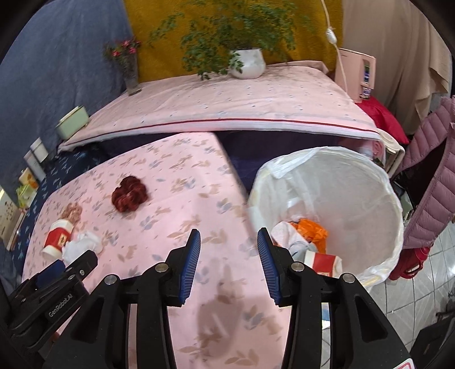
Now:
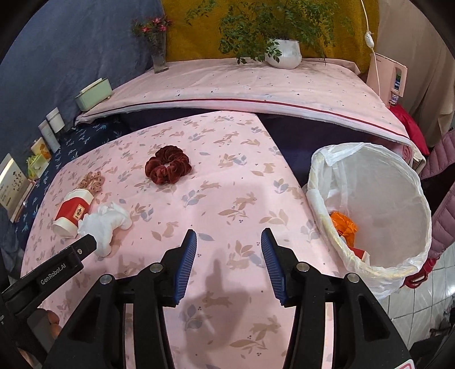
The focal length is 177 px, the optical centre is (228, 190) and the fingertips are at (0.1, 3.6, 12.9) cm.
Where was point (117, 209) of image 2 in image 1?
[89, 237]
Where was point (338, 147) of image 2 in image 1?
[288, 156]
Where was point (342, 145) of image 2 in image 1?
[293, 154]
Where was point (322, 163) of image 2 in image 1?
[268, 177]
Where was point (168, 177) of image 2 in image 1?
[128, 206]
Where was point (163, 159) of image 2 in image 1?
[125, 189]
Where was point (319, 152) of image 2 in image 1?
[265, 166]
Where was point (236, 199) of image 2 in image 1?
[183, 222]
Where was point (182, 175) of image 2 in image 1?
[141, 202]
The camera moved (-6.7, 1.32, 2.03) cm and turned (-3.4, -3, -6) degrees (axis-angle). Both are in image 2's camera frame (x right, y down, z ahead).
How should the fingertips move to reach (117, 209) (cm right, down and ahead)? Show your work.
In image 1: (89, 237)
Lens distortion: too large to triangulate
Estimated depth ≈ 21.8 cm
Right of the camera ≈ -16.2 cm
Down from the camera ≈ 2.8 cm
From the fingertips = (right, down, depth) - fingertips = (-16.2, 2.8, 21.8) - (0.1, 3.6, 12.9) = (-16.3, -0.8, 8.9) cm
Between the fingers? no
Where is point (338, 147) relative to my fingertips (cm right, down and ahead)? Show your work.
In image 1: (288, 156)
Lens distortion: too large to triangulate
Estimated depth ≈ 25.7 cm
Right of the camera ≈ 19.0 cm
Down from the camera ≈ -7.6 cm
From the fingertips = (right, down, depth) - fingertips = (19.0, -7.6, 25.7) - (0.1, 3.6, 12.9) = (18.9, -11.2, 12.8) cm
Between the fingers? no
